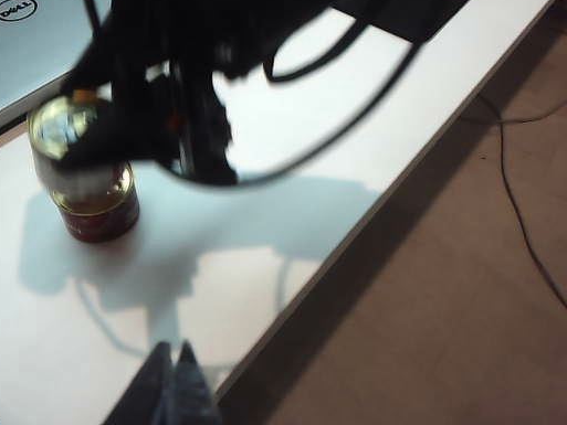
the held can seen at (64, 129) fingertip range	0.20 meters
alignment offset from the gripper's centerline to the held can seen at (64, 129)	left 0.08 meters, then down 0.04 meters
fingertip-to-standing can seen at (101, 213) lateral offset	left 0.07 meters
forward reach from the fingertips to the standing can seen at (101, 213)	0.19 meters
